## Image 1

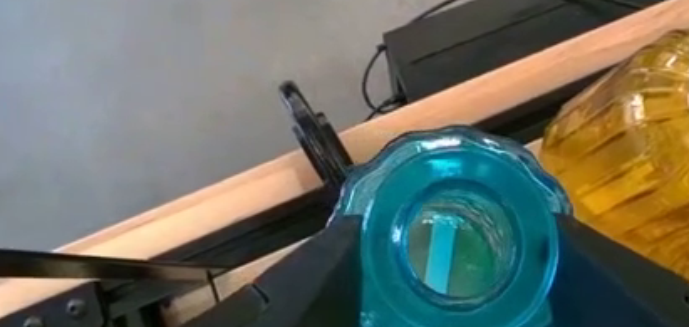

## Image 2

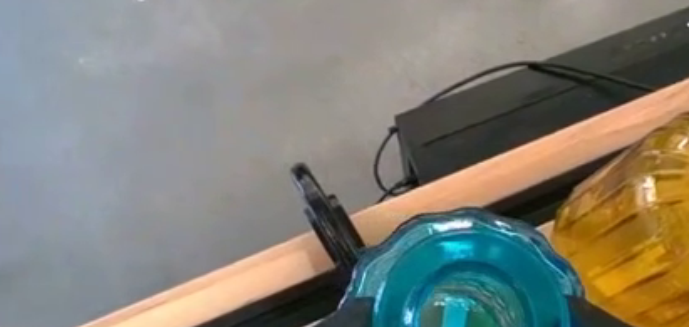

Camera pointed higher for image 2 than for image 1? yes
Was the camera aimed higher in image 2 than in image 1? yes
